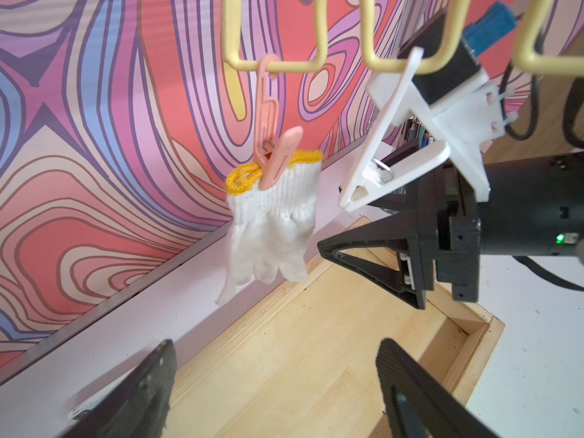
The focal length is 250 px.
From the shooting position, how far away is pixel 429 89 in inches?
5.53

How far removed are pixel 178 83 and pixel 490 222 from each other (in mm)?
350

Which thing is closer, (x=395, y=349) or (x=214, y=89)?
(x=395, y=349)

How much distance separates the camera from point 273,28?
36.1cm

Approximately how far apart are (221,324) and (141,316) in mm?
126

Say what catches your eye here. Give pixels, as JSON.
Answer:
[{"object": "pink clip", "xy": [276, 159]}, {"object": "wavy bar", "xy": [308, 68]}, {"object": "unused white clip", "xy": [388, 151]}]

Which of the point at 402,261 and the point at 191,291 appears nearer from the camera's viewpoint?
the point at 402,261

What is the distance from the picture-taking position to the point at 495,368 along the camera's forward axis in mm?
361

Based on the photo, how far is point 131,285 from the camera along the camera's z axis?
16.14 inches

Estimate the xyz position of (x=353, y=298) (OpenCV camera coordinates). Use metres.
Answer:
(0.097, 0.119, 0.404)

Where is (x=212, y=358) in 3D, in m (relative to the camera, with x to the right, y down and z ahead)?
(-0.098, 0.161, 0.299)

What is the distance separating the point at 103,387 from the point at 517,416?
0.53 metres

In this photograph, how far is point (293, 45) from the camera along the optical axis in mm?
400

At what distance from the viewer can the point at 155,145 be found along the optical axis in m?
0.33

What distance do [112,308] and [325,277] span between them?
354 millimetres

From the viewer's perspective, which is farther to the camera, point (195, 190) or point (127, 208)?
point (195, 190)

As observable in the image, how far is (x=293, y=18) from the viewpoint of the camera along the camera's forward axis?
37.4 cm

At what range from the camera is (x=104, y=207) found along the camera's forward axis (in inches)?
12.59
